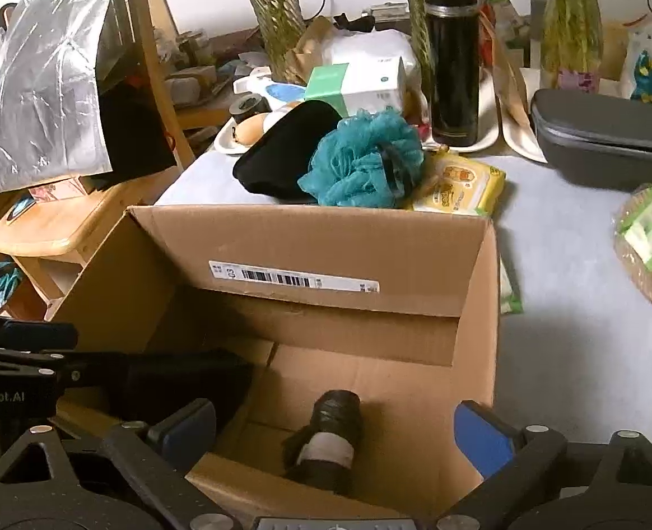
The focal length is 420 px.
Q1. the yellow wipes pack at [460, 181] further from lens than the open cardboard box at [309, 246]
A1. yes

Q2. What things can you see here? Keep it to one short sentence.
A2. I can see an open cardboard box with a dark wrapped item inside, a teal mesh pouf, a yellow packet, a black bottle and a dark grey case.

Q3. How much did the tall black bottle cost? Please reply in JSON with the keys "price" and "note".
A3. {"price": null, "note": "The photo doesn't show what the bottle cost."}

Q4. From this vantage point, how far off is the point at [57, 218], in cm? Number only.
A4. 70.3

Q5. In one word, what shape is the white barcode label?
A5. Rectangular

